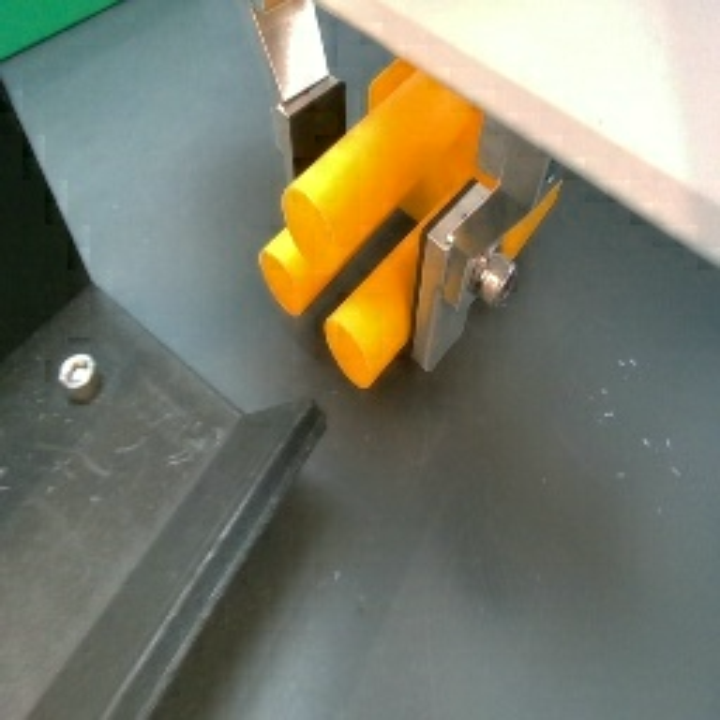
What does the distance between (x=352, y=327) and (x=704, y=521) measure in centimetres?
11.5

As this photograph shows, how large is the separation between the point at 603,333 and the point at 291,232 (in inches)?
4.70

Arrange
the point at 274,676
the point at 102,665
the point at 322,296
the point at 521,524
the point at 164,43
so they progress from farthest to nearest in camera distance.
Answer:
the point at 164,43
the point at 322,296
the point at 521,524
the point at 274,676
the point at 102,665

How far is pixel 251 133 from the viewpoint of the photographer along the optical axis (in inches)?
8.15

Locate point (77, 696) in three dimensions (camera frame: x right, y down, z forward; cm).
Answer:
(-5.2, 4.8, 8.3)

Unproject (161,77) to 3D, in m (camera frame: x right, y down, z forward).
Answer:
(-0.099, -0.110, 0.225)

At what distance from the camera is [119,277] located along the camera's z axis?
6.41 inches

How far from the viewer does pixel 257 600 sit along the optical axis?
0.376 ft

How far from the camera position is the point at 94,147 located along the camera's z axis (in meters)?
0.197

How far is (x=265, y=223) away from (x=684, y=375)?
163mm

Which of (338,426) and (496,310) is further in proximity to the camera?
(496,310)

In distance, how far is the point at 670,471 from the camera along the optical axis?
0.453 feet

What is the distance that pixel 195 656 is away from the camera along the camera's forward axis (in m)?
0.108

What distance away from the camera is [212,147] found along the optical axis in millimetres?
201

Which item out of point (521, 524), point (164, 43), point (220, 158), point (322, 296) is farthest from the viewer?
point (164, 43)

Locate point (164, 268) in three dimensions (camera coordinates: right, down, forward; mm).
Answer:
(-71, -26, 166)

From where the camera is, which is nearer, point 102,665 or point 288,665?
point 102,665

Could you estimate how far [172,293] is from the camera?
16.0 centimetres

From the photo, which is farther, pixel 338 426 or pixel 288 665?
pixel 338 426

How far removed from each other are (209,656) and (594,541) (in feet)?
0.357

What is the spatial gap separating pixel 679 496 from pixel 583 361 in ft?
0.139

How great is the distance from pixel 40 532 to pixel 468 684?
113mm

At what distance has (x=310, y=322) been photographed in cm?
15.8
